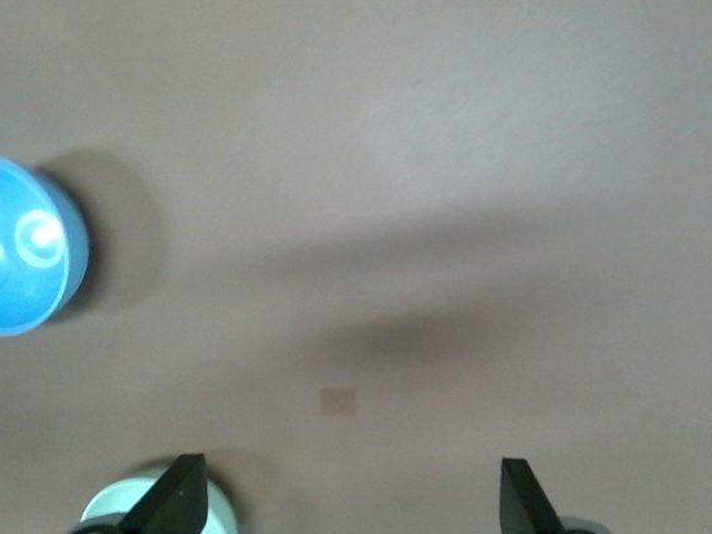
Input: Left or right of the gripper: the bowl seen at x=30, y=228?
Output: left
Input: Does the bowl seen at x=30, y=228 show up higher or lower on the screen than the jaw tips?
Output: higher
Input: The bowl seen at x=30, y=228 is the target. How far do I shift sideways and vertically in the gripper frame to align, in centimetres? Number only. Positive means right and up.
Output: -28.0, 7.8
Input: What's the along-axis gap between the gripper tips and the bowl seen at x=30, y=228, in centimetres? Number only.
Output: 25.2
